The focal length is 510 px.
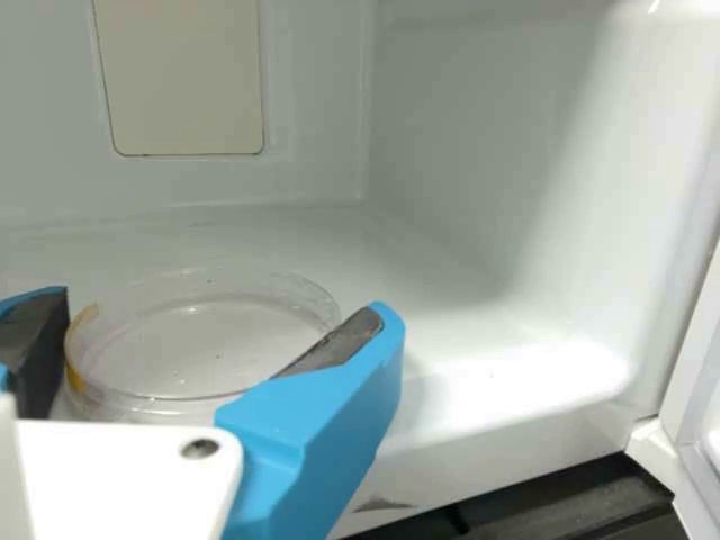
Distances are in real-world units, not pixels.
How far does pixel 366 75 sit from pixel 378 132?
42 mm

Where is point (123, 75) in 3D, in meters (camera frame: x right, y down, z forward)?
(-0.156, -0.128, 0.337)

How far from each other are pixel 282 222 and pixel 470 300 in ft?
0.527

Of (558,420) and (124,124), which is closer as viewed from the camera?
(558,420)

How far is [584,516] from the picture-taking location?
195 millimetres

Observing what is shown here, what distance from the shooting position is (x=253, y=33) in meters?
0.351

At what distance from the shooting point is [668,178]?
0.566ft

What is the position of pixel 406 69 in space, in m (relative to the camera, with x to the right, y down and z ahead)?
(0.031, -0.134, 0.340)

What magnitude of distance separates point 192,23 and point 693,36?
0.964 feet

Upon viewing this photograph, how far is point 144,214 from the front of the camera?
37.5cm

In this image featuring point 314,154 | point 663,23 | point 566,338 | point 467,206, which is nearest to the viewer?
point 663,23

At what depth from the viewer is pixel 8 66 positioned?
0.313 meters

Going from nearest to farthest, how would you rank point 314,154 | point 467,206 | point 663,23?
point 663,23 < point 467,206 < point 314,154

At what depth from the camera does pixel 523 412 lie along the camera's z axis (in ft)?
0.603

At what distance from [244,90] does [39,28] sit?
0.417 ft

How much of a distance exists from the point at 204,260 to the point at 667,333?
0.775 ft

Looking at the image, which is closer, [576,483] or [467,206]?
[576,483]

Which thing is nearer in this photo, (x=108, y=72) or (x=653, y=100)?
(x=653, y=100)

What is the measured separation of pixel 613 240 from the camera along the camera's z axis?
197 mm

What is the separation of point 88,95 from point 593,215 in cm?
31.5

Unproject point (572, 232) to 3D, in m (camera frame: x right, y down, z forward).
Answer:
(0.091, -0.016, 0.218)

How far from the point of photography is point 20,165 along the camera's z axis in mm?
337

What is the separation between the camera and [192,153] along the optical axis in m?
0.371
